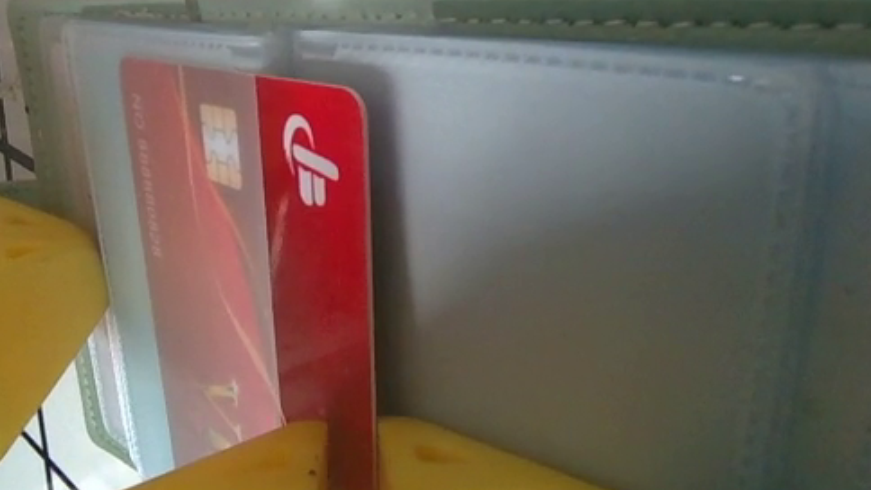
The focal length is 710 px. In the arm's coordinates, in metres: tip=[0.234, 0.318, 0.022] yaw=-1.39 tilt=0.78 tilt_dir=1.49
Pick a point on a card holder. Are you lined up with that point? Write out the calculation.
Card holder: pixel (573, 11)
Spot straight below the gripper: (353, 455)
Error right in the picture ≈ 0.021 m
Error up in the picture ≈ 0.056 m
Picture right, in the arm's axes = (cos(yaw), sin(yaw)) = (cos(-1.39), sin(-1.39)) = (0.180, -0.984)
Picture up, in the arm's axes = (-sin(yaw), cos(yaw)) = (0.984, 0.180)
Move = error right × picture right + error up × picture up = 0.021 × (0.180, -0.984) + 0.056 × (0.984, 0.180) = (0.059, -0.011) m
Goal = tip + move = (0.234, 0.318) + (0.059, -0.011) = (0.293, 0.307) m
Distance to move = √(0.059² + (-0.011)²) = 0.060 m
Lined up (within 0.02 m)? 0.060 ≥ 0.02, so no
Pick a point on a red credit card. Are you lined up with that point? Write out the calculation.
Red credit card: pixel (303, 258)
Spot straight below the gripper: (353, 455)
Error right in the picture ≈ -0.008 m
Error up in the picture ≈ 0.026 m
Picture right, in the arm's axes = (cos(yaw), sin(yaw)) = (cos(-1.39), sin(-1.39)) = (0.180, -0.984)
Picture up, in the arm's axes = (-sin(yaw), cos(yaw)) = (0.984, 0.180)
Move = error right × picture right + error up × picture up = -0.008 × (0.180, -0.984) + 0.026 × (0.984, 0.180) = (0.024, 0.013) m
Goal = tip + move = (0.234, 0.318) + (0.024, 0.013) = (0.258, 0.331) m
Distance to move = √(0.024² + 0.013²) = 0.027 m
Lined up (within 0.02 m)? 0.027 ≥ 0.02, so no
